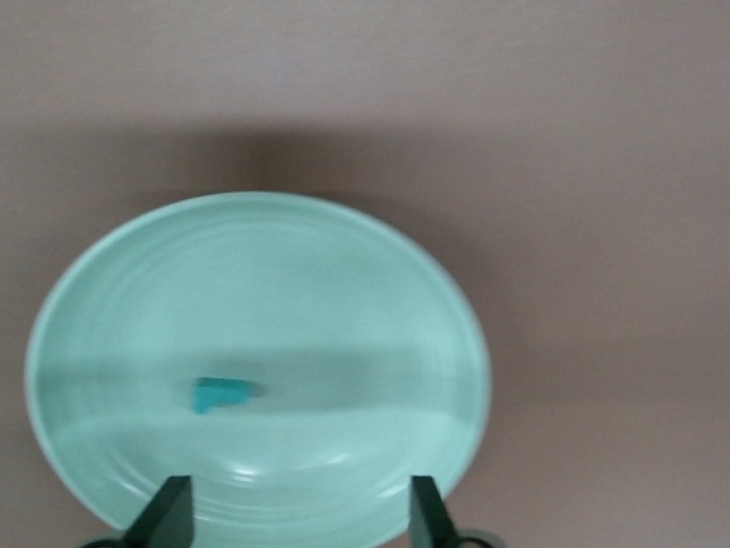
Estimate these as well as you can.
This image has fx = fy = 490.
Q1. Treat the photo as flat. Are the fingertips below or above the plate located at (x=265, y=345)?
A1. below

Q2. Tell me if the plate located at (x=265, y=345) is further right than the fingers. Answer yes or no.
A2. no

